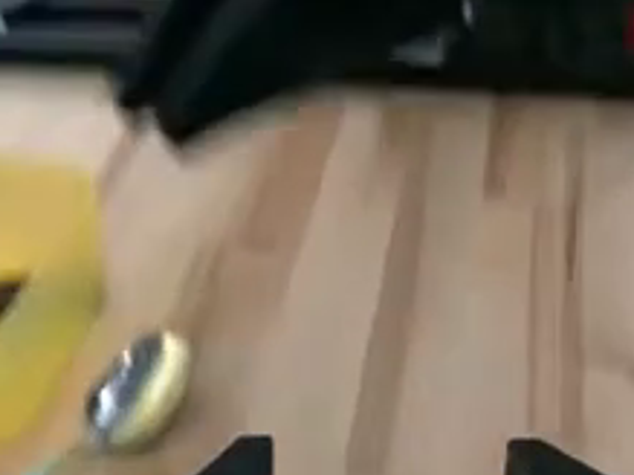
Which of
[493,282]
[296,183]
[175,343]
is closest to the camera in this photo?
[175,343]

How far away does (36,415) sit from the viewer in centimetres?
42.5

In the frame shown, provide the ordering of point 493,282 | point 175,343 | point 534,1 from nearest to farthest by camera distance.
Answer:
1. point 534,1
2. point 175,343
3. point 493,282

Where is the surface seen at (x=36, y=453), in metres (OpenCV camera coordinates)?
(-0.125, 0.096, 0.410)

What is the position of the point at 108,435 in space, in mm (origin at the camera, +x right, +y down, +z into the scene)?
(-91, 87, 402)

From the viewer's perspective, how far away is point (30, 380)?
0.41m

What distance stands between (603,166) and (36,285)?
1.019ft

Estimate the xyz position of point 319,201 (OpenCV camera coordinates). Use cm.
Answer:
(0.1, -1.9, 51.9)

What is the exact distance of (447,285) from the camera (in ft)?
1.53

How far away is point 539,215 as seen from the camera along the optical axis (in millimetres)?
499

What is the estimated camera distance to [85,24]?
64.6 cm

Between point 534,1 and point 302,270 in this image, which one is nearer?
point 534,1

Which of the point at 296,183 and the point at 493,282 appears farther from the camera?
the point at 296,183

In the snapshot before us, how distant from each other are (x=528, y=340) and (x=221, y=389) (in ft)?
0.47

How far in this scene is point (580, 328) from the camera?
441 millimetres

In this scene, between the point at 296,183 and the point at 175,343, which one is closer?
the point at 175,343

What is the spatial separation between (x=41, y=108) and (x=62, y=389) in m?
0.23

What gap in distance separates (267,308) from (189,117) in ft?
0.78

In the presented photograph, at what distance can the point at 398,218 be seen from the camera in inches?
19.86

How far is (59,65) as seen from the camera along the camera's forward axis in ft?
2.07

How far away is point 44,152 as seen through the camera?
56.9cm

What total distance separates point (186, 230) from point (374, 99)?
0.15m

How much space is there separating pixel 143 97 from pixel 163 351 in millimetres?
178
